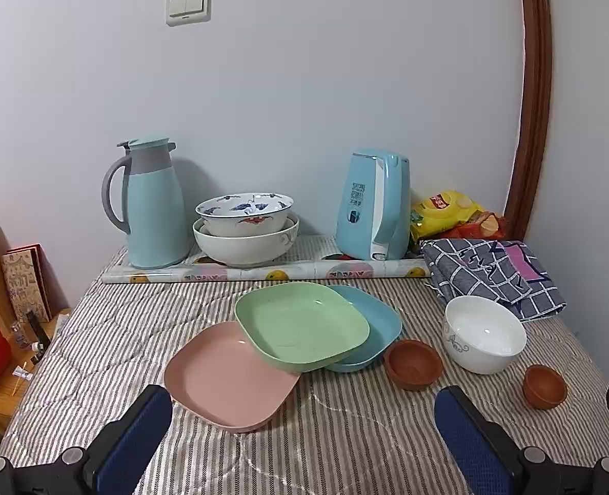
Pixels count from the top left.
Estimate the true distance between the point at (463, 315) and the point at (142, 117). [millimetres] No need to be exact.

698 mm

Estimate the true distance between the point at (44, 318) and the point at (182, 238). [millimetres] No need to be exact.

520 mm

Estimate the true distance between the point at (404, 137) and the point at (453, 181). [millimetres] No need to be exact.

172 mm

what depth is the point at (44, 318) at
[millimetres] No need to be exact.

637 mm

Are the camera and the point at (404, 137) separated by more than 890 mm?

No

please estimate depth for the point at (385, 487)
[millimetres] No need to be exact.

218 mm

